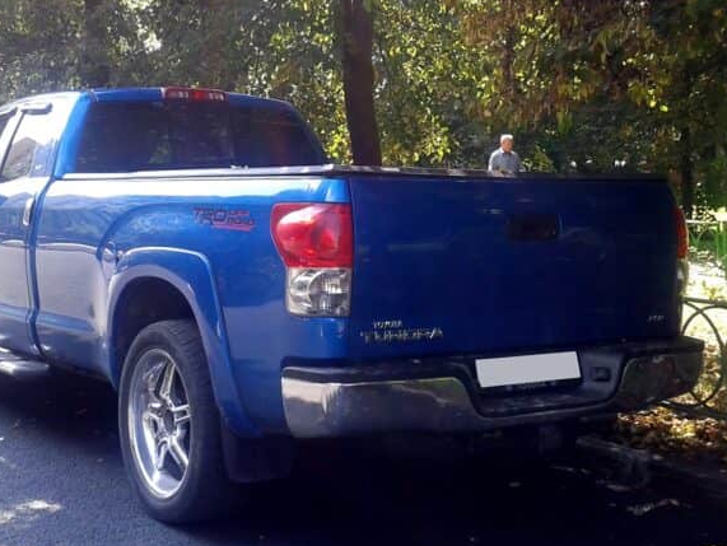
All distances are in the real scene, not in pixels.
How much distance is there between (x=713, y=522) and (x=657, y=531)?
0.32m

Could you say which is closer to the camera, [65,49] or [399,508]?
[399,508]

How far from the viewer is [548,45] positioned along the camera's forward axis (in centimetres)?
733

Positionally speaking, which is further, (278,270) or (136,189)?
(136,189)

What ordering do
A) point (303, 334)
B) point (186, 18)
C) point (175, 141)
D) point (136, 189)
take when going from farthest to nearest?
point (186, 18) > point (175, 141) > point (136, 189) > point (303, 334)

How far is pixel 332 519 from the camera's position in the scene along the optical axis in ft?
16.8

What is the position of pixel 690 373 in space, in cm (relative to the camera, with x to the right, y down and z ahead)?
(145, 44, 500)

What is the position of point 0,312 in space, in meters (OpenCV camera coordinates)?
(-2.16, 0.24, 6.58)

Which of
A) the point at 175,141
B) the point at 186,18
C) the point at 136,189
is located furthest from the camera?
the point at 186,18

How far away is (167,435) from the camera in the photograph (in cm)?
514

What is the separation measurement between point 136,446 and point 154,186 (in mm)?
1233

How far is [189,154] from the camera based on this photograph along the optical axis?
21.5 ft

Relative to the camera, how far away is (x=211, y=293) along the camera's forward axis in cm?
456

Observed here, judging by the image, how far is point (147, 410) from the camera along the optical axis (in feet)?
17.2

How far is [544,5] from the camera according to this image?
24.1 ft

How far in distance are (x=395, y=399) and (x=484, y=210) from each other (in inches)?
34.5

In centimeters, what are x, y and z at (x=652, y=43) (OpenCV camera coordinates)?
(179, -142, 689)

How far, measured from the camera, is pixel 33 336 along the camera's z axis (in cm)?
620

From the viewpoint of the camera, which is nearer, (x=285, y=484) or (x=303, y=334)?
(x=303, y=334)

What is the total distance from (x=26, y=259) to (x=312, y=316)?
2.63m

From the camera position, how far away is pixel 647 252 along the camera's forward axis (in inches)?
197

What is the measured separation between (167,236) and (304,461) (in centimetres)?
180

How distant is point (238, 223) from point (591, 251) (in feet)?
5.02
